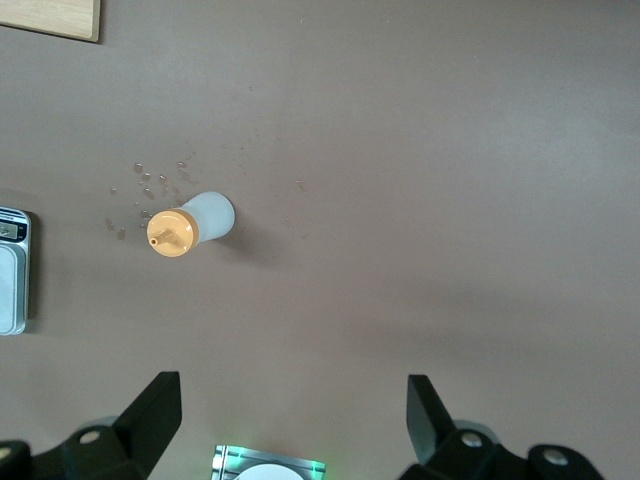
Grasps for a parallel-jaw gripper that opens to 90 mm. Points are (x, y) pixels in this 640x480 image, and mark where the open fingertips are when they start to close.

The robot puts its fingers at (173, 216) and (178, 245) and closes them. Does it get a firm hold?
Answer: No

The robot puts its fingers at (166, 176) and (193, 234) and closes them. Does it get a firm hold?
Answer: No

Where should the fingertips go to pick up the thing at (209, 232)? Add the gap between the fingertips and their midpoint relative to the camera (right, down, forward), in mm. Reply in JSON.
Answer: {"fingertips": [[165, 200], [194, 258]], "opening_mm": 74, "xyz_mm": [-166, -14, 450]}

